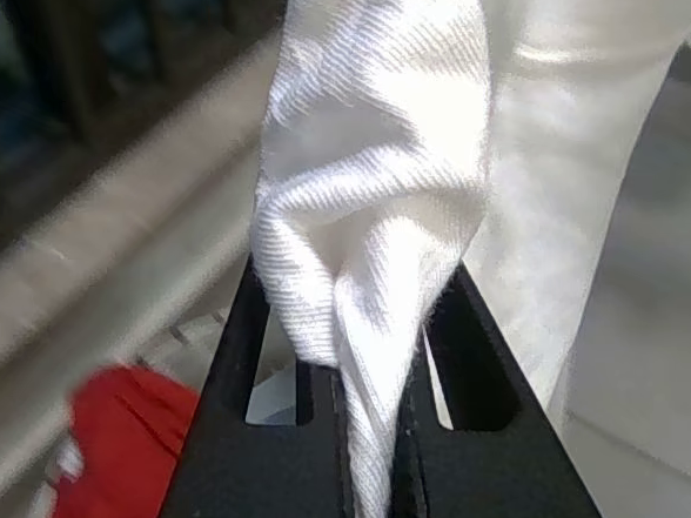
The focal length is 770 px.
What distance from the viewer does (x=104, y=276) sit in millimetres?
809

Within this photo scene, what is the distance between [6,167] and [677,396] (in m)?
0.886

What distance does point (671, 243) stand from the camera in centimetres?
121.1

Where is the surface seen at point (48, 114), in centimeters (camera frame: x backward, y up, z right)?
(-84.1, 16.5, -33.8)

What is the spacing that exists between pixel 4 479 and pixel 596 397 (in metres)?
0.749

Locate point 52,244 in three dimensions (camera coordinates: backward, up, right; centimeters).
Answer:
(-81.5, 1.6, -32.1)

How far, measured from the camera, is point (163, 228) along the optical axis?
86.4cm

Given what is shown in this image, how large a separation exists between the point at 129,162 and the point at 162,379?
0.353 meters

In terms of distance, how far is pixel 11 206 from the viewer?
2.570ft

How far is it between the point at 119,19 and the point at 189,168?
187 mm

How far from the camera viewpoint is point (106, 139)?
33.49 inches

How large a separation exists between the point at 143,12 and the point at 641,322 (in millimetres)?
791

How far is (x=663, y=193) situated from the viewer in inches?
49.97

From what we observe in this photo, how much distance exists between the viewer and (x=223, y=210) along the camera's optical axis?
1021mm

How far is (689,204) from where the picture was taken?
4.123ft

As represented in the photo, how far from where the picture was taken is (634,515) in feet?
3.129

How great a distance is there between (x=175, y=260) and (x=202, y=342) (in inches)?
11.07

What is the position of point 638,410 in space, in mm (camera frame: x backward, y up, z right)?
(-1039, -196, 378)
